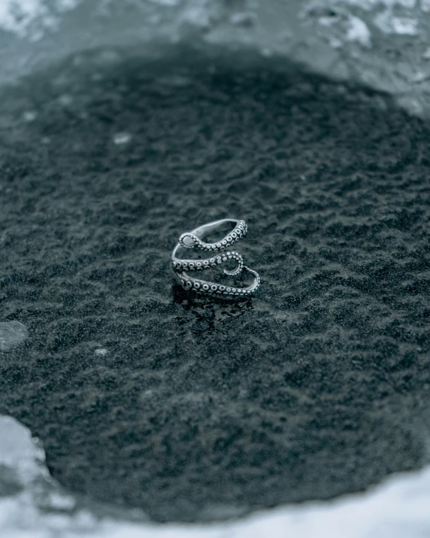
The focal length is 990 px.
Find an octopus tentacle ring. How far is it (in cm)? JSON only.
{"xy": [213, 258], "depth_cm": 24.4}
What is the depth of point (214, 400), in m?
0.219
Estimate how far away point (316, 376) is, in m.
0.222
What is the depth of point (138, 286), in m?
0.242
